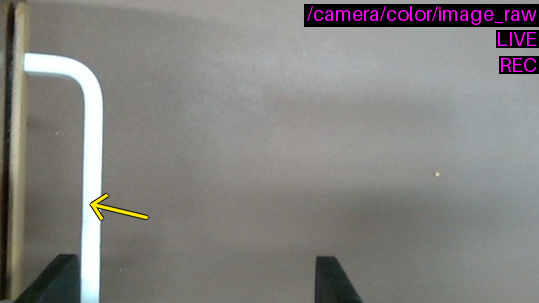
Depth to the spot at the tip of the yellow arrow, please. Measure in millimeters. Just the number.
146
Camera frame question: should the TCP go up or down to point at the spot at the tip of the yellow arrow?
up
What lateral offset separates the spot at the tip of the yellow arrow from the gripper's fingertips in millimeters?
left 37
